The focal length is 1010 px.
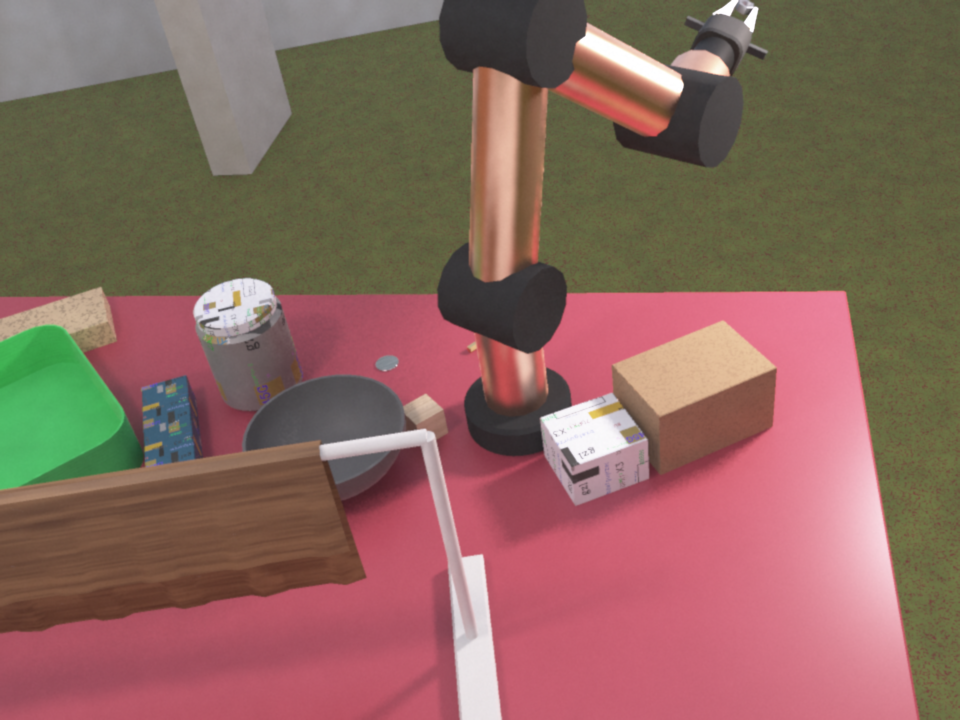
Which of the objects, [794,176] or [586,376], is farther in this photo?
[794,176]

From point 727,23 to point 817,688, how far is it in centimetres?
61.9

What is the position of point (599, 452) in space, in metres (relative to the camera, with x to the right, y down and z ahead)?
(0.104, 0.080, 0.876)

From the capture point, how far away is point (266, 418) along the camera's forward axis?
98.0 centimetres

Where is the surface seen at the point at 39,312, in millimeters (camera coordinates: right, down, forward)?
(-525, -57, 1205)

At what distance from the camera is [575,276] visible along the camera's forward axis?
248.7cm

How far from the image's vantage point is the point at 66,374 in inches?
45.23

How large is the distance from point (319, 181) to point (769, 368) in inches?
91.76

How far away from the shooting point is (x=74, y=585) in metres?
0.703

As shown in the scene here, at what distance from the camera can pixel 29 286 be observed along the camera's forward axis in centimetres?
279.2

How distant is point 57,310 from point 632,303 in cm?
67.7

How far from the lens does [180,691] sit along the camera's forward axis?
805mm

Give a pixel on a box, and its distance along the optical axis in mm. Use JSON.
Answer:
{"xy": [696, 394], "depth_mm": 884}

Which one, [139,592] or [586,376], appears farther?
[586,376]

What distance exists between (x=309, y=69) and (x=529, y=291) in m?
3.111

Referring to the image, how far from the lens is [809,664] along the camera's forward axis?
2.461ft

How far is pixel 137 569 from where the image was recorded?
0.701 m
